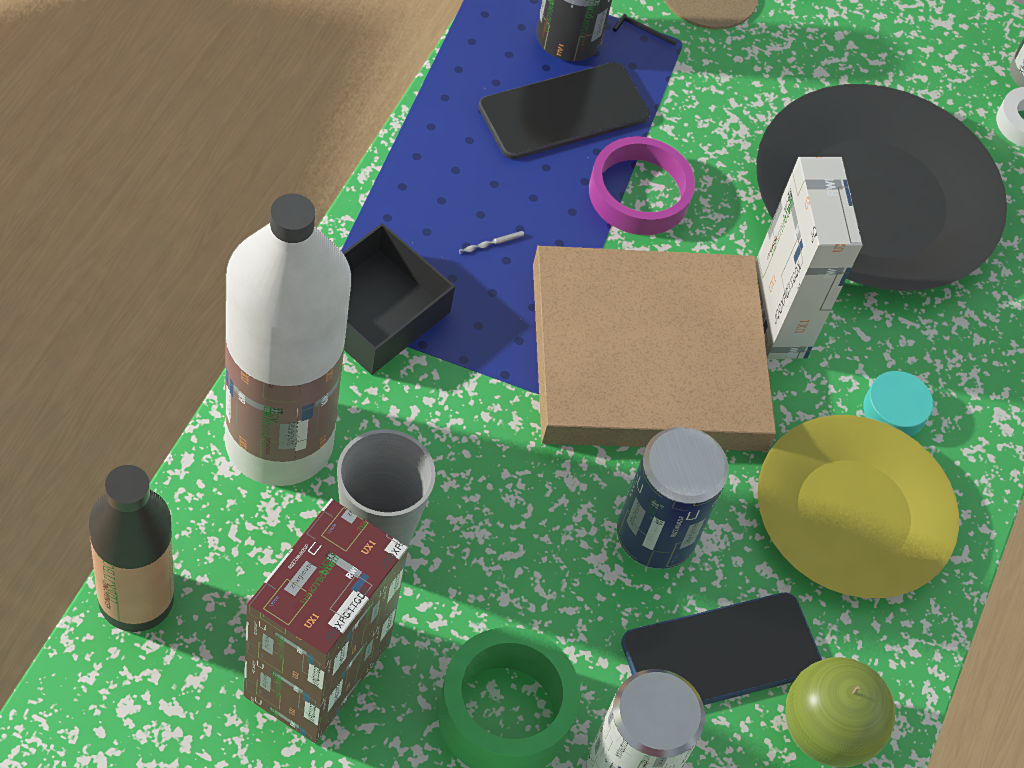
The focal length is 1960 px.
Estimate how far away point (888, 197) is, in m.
1.80
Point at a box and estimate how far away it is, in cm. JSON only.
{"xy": [806, 256], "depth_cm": 157.5}
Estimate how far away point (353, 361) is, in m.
1.64
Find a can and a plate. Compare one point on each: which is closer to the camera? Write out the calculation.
Can: pixel (649, 723), depth: about 137.1 cm
Plate: pixel (895, 181), depth: about 180.6 cm
Comparison: 137.1 < 180.6
Closer: can
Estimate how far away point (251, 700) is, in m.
1.47
